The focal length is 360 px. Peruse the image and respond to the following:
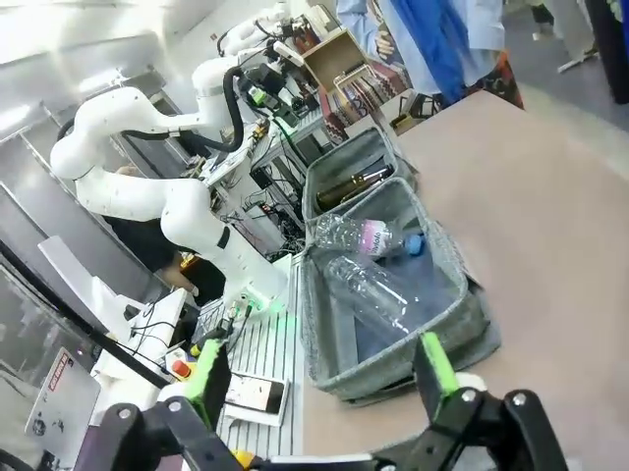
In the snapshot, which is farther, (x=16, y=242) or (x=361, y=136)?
(x=16, y=242)

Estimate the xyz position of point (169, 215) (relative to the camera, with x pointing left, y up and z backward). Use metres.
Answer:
(0.335, 0.061, -0.770)

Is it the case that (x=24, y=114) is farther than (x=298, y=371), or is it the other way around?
(x=24, y=114)

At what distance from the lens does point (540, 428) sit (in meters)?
0.076

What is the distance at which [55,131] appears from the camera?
9.516 feet

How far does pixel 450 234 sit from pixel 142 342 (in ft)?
3.045

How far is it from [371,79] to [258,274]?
66.82 inches

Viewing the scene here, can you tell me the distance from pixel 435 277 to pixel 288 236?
7.122ft

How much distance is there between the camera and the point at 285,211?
8.308ft

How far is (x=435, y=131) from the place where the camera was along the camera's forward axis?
0.829 m

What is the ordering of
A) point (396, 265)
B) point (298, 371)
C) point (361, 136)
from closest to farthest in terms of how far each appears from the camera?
point (396, 265)
point (298, 371)
point (361, 136)

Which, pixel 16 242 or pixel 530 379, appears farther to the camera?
pixel 16 242

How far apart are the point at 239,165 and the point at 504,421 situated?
236.8 centimetres

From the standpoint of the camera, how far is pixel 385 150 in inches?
34.52

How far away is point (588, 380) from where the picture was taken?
0.269 meters

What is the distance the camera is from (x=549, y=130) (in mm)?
562

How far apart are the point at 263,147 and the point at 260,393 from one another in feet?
6.391

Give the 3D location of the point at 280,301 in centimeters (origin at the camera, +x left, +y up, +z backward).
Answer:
(9.4, -16.4, -95.7)

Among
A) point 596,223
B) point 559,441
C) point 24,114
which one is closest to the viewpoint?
point 559,441

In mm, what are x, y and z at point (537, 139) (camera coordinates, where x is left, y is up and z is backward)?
(-425, 196, -569)

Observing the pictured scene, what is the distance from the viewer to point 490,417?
0.293 feet

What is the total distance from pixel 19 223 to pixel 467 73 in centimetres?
324.4

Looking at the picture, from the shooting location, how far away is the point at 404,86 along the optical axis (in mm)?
1941
